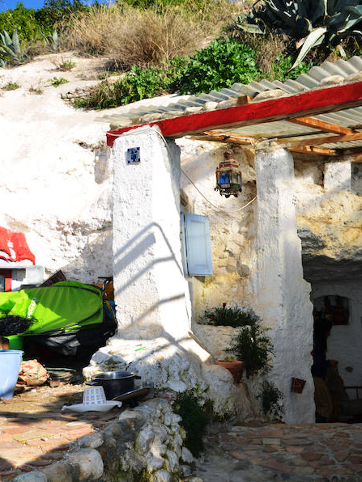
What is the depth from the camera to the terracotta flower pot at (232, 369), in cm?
694.9
